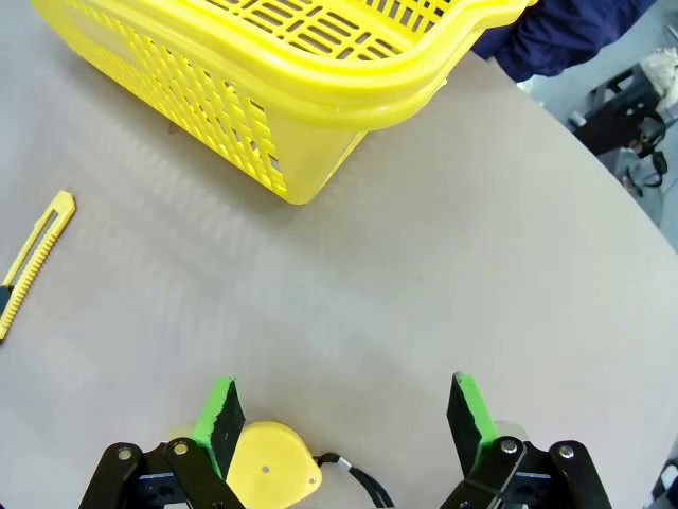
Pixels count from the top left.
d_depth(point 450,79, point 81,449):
95 mm.
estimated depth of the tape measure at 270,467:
209 mm.
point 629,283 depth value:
297 mm.
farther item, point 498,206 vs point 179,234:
Point 498,206.
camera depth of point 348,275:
260 mm.
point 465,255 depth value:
275 mm.
